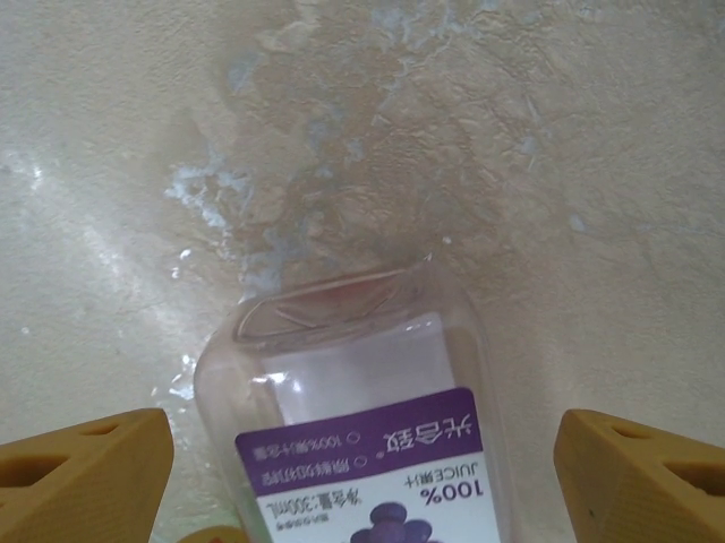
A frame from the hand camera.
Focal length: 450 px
Question: Please tell me the depth of the purple-label bottle @ (363,407) as seen from the camera. In millimeters, please. No need to be exact. Number only.
Answer: 93

Question: Find the depth of the point at (354,325). In millimeters, please. No need to be exact. Number only.
Answer: 104

Question: Can you measure the purple-label bottle @ (363,407) to the point at (342,279)? In millimeters, please. No need to be exact. Number only.
Answer: 45

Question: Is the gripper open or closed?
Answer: The gripper is open, with its two fingers spread apart.

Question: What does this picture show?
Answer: A clear plastic juice bottle with a purple and white label is on a worn, pale surface, with the two yellow-orange fingers of a gripper on either side.

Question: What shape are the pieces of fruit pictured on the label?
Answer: Round, like small balls.

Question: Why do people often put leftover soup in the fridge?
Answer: Keeping it cold slows the growth of germs, so it stays safe to eat for longer.

